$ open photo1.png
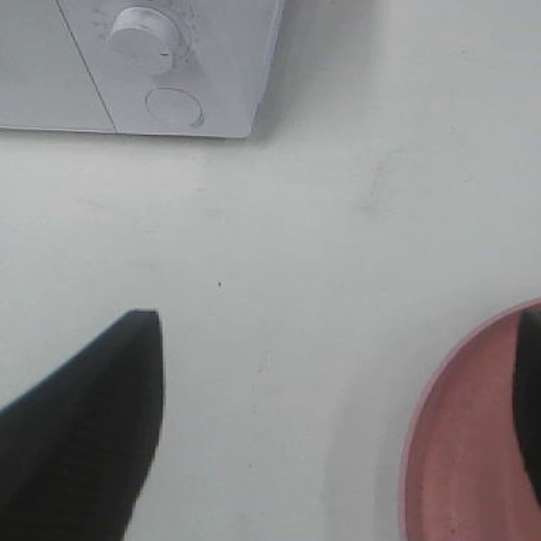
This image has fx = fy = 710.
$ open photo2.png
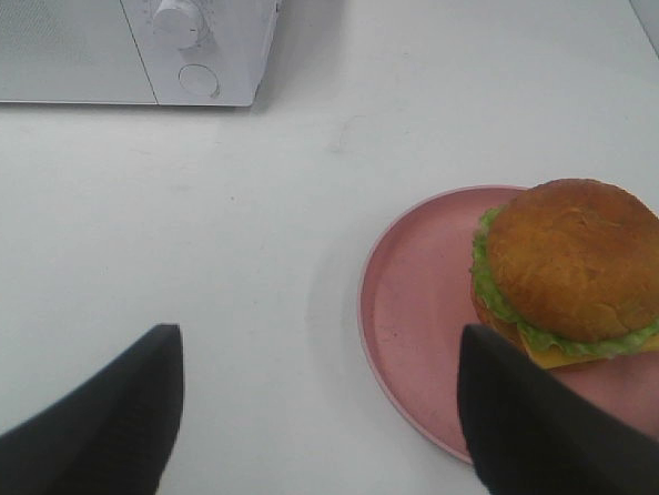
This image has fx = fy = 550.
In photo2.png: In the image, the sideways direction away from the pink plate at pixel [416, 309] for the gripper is left.
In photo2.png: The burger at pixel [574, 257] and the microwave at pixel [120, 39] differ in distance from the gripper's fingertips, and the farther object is the microwave.
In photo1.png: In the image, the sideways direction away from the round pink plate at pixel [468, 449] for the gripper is left.
